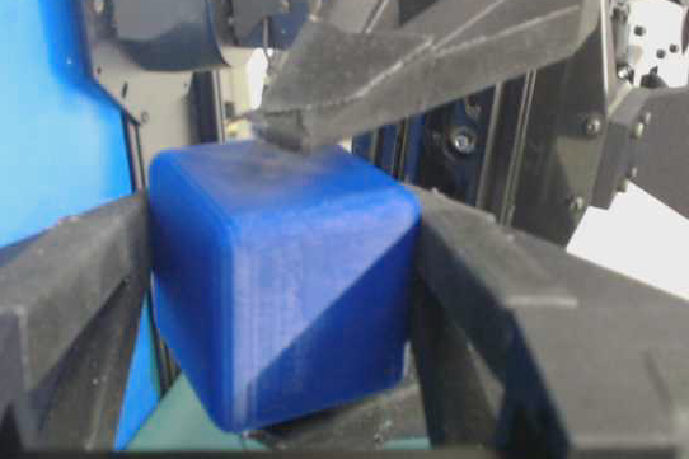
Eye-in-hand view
How wide do my fingers need to spread to hold the blue block?
(1) 18 millimeters
(2) 11 millimeters
(3) 46 millimeters
(4) 28 millimeters
=> 3
